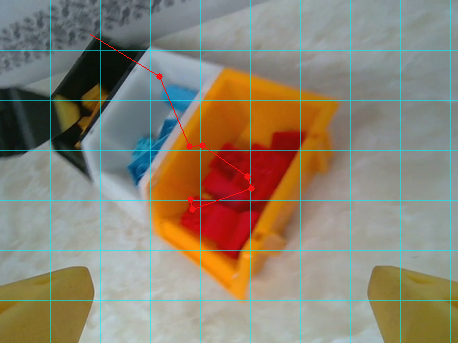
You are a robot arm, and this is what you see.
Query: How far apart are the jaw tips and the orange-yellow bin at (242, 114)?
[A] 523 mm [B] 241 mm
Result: [B] 241 mm
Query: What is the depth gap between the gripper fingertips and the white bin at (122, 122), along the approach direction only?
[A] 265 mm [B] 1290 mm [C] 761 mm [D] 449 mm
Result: [A] 265 mm
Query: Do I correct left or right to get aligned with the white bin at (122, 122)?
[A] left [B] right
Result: [A] left
